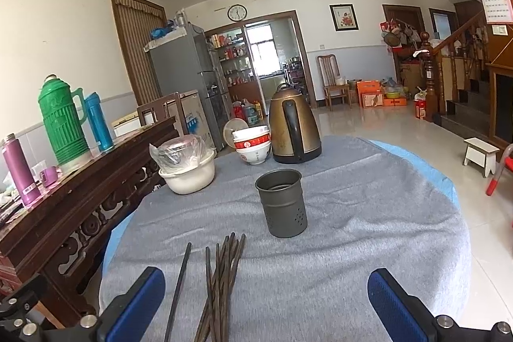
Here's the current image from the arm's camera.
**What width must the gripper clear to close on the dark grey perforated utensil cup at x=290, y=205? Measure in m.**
Approximately 0.070 meters.

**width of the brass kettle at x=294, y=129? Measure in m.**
Approximately 0.138 meters.

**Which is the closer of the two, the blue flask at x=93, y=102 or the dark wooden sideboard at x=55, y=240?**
The dark wooden sideboard.

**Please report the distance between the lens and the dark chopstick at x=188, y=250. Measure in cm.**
Approximately 45.9 centimeters.

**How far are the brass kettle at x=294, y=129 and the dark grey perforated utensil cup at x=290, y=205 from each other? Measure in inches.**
Approximately 11.4 inches.

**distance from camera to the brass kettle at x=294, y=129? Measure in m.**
Approximately 0.622 meters.

